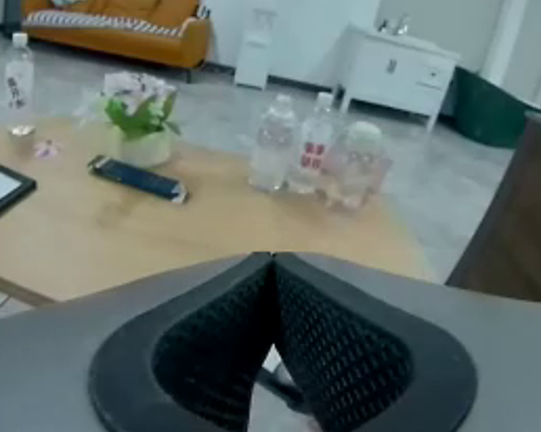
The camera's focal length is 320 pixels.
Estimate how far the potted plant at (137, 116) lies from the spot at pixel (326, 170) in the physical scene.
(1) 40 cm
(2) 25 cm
(1) 40 cm
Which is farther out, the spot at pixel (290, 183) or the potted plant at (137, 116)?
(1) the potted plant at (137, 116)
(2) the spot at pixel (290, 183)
(2) the spot at pixel (290, 183)
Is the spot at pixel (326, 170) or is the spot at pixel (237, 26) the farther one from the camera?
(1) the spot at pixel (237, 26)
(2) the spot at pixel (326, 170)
(1) the spot at pixel (237, 26)
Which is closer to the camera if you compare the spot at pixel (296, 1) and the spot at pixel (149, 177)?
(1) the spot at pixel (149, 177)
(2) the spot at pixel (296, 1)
(1) the spot at pixel (149, 177)
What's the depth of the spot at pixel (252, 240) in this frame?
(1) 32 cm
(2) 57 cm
(2) 57 cm
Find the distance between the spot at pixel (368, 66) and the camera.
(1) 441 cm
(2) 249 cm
(2) 249 cm
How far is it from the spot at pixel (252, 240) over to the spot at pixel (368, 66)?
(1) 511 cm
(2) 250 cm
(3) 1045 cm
(2) 250 cm
